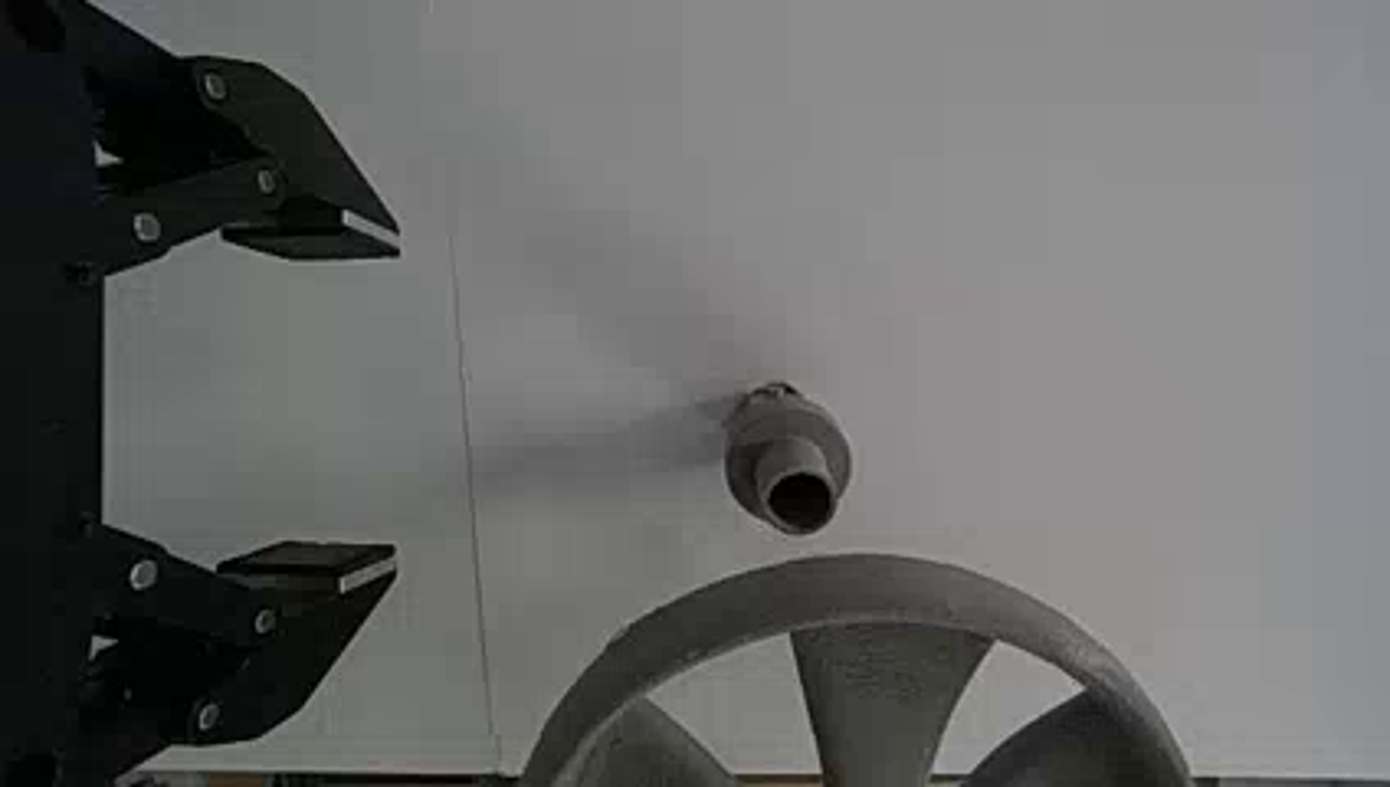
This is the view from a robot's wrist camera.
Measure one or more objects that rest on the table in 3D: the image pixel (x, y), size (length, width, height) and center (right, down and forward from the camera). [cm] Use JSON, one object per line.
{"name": "gray pipe fitting", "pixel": [788, 464], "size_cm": [6.0, 5.8, 12.3], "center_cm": [4.5, 2.4, 39.1]}

